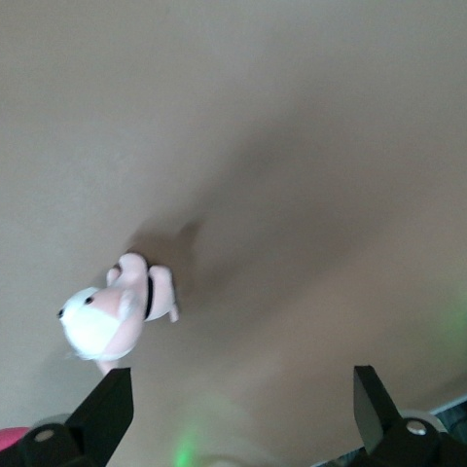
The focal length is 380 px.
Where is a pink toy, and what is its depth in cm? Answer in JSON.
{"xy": [102, 321], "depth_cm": 52.6}
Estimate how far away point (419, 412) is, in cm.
83.2
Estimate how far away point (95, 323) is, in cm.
52.4
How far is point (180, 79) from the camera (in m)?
0.49
